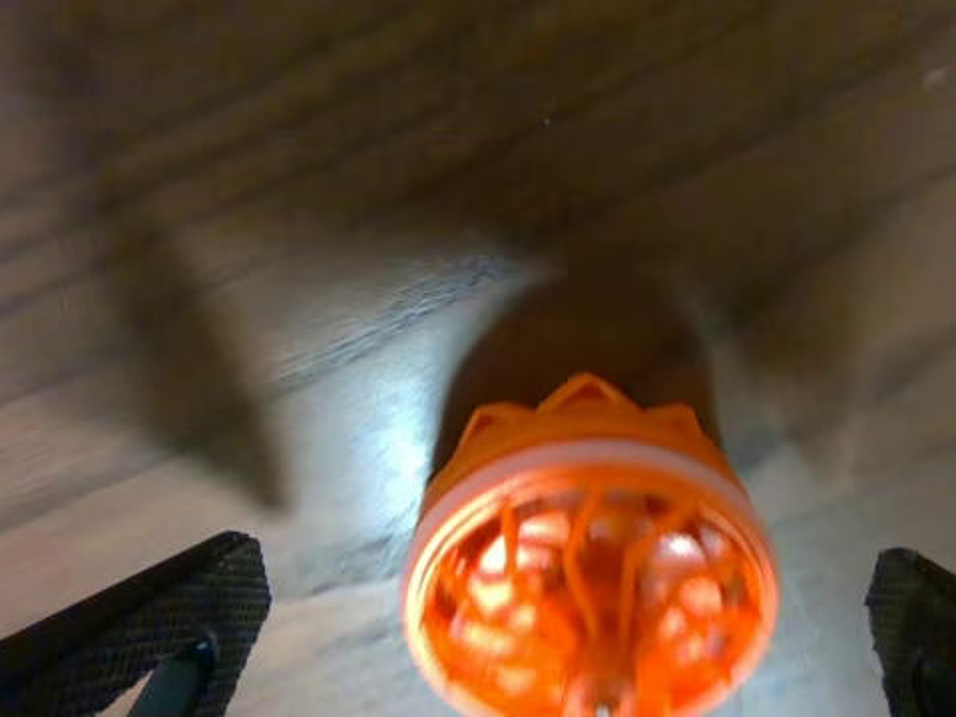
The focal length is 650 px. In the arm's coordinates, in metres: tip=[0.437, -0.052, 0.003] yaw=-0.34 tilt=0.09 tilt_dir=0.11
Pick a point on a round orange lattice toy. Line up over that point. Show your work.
Round orange lattice toy: pixel (592, 584)
Spot straight below the gripper: (560, 593)
Offset right in the image ~ 0.002 m
Offset up in the image ~ 0.011 m
Image right, in the arm's axes = (cos(yaw), sin(yaw)) = (cos(-0.34), sin(-0.34)) = (0.943, -0.333)
Image up, in the arm's axes = (-sin(yaw), cos(yaw)) = (0.333, 0.943)
Move = offset right * image right + offset up * image up = 0.002 * (0.943, -0.333) + 0.011 * (0.333, 0.943) = (0.006, 0.010) m
New position = tip + move = (0.437, -0.052) + (0.006, 0.010) = (0.443, -0.042) m
Distance to move = sqrt(0.006**2 + 0.010**2) = 0.012 m
Already lined up (within 0.02 m)? 0.012 < 0.02, so yes
